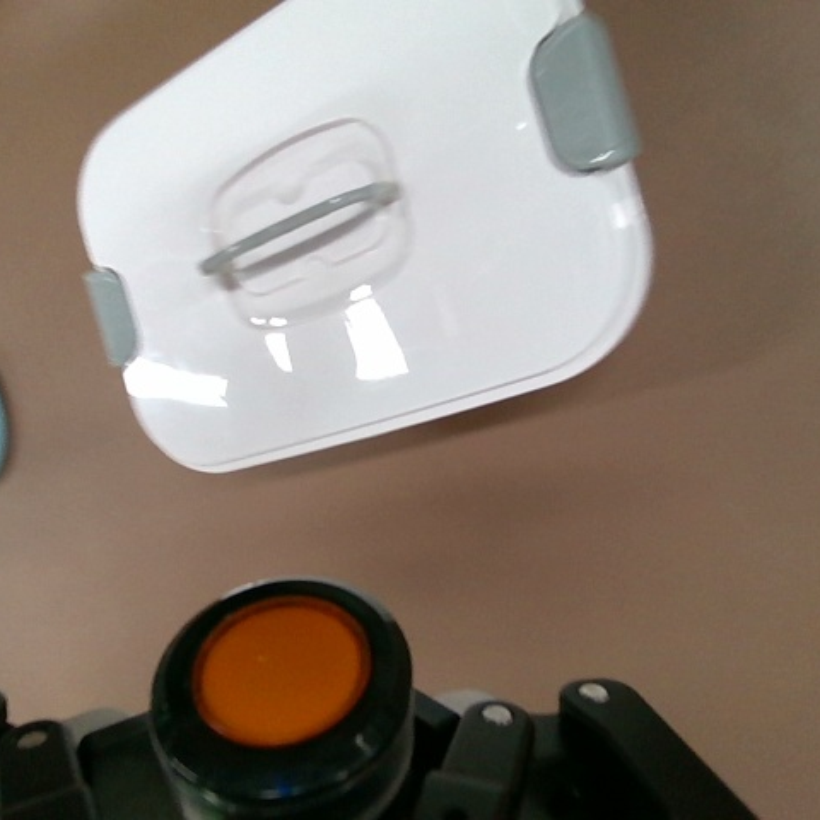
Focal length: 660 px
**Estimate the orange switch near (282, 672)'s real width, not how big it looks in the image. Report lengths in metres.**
0.027

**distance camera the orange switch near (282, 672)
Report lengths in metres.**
0.098

